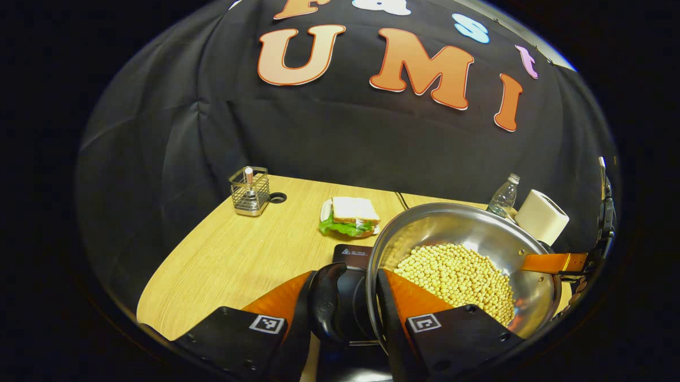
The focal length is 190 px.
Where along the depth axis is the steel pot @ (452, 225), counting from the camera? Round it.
The camera is 22 centimetres from the steel pot @ (452, 225).

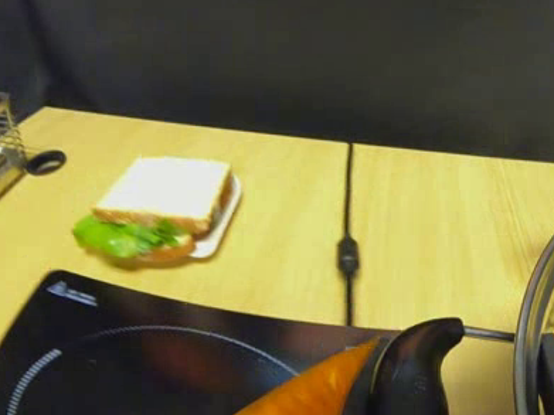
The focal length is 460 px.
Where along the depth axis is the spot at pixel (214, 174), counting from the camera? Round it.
The camera is 44 centimetres from the spot at pixel (214, 174).

